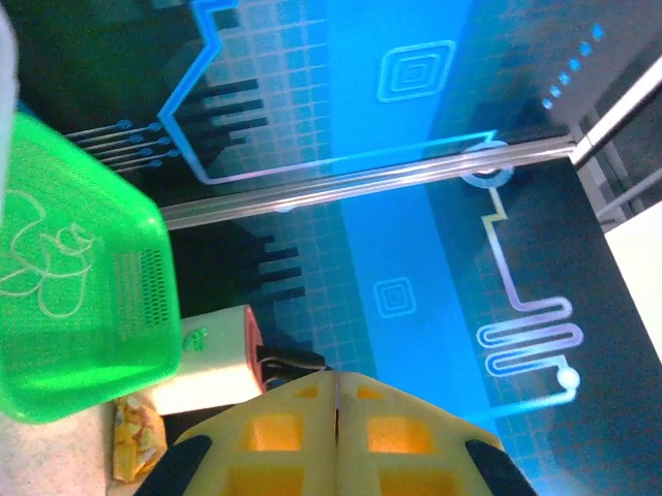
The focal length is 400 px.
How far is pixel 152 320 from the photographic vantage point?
0.621 meters

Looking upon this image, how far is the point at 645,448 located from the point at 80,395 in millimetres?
876

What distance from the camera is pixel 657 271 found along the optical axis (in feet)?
6.707

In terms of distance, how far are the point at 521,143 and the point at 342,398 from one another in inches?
36.92

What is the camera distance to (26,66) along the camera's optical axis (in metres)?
0.478

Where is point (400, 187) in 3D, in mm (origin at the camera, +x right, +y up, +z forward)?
(153, 131, 880)

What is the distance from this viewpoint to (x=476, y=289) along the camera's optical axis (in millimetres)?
804

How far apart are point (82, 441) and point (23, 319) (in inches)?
7.05

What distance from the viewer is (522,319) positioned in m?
0.781

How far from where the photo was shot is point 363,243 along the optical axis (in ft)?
2.773

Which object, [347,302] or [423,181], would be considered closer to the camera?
[347,302]

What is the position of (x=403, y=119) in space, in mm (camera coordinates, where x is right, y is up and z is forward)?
(132, 232, 727)

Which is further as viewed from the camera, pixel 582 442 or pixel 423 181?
pixel 423 181

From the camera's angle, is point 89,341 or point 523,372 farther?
point 523,372

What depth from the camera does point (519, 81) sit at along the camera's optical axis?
68.7 centimetres

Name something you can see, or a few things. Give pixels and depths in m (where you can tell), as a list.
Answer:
- pale cable (50,272)
- green basket (98,352): 0.558 m

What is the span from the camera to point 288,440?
0.073m

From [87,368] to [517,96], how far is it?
2.675 ft
